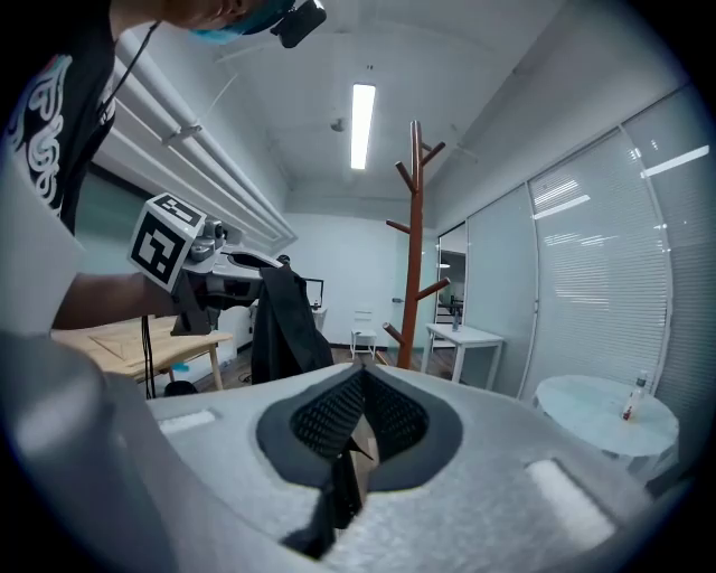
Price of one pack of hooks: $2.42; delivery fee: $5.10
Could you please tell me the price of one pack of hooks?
One pack of hooks costs $2.42.
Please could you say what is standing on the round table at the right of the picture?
A small bottle
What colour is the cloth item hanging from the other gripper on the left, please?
Black
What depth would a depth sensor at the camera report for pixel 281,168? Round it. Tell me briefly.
9 feet, roughly.
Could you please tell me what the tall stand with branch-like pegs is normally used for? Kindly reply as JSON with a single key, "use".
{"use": "hanging up coats, hats and bags"}
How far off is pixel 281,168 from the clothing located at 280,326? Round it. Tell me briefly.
Somewhere around 12 feet.
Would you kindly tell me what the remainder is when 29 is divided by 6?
5
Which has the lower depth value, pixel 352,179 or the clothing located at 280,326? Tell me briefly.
the clothing located at 280,326
